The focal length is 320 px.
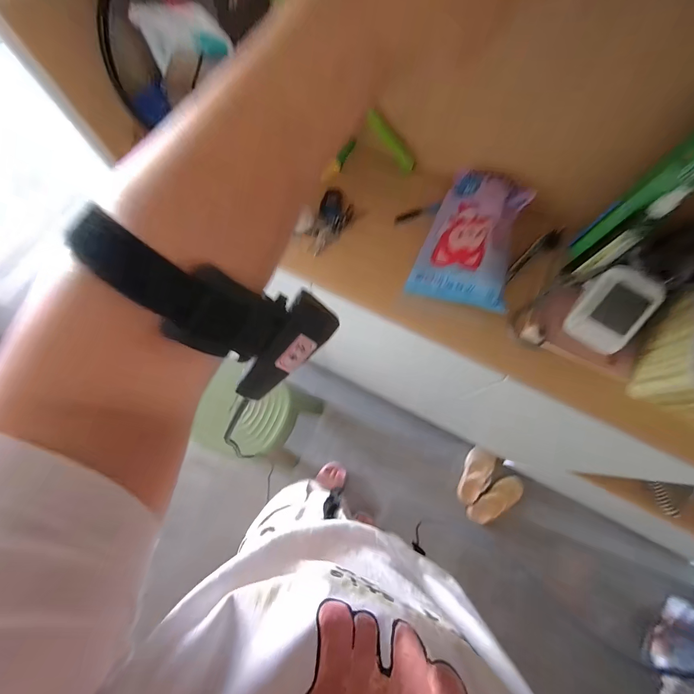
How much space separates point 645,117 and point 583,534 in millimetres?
1129

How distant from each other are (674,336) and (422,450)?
44.48 inches

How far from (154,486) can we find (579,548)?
4.398 ft

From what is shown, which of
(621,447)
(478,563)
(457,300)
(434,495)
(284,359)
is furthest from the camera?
(434,495)

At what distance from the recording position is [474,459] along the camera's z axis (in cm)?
125.8

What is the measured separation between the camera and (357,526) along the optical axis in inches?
16.08

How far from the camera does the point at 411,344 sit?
149.7cm

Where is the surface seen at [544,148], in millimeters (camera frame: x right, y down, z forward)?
(354, -356, 570)

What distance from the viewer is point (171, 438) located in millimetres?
159

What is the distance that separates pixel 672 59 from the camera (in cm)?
42.8

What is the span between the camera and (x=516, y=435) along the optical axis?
123.0 cm

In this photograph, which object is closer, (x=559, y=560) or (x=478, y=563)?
(x=559, y=560)

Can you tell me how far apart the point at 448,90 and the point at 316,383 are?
48.60 inches

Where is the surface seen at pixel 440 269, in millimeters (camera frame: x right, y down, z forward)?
(168, -139, 569)

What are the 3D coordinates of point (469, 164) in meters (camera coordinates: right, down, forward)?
(0.247, -0.368, 0.640)

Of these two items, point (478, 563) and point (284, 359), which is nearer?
point (284, 359)

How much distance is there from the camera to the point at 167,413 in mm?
153

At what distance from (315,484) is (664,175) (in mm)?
845

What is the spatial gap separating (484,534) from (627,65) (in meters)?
1.378

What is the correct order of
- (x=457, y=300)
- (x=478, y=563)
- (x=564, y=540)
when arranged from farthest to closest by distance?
(x=478, y=563) > (x=564, y=540) > (x=457, y=300)

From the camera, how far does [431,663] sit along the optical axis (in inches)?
7.40

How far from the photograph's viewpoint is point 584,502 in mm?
1008

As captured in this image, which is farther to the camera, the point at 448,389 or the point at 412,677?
the point at 448,389
